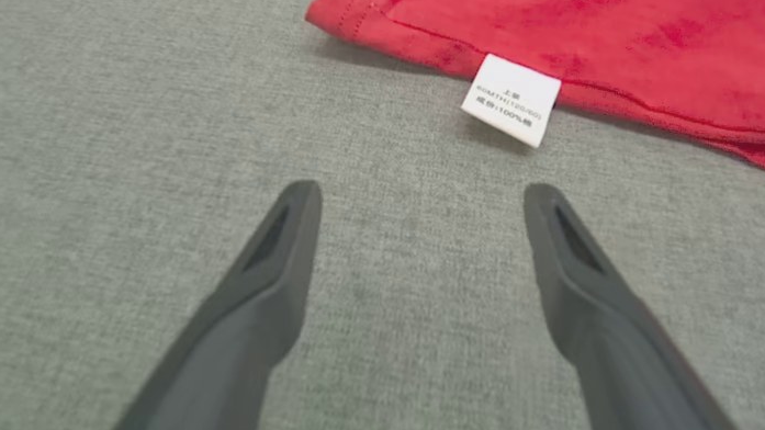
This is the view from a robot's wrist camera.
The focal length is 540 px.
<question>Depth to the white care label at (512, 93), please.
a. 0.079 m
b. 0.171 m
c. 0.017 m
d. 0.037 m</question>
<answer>b</answer>
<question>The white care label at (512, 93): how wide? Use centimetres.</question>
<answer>2.6 cm</answer>
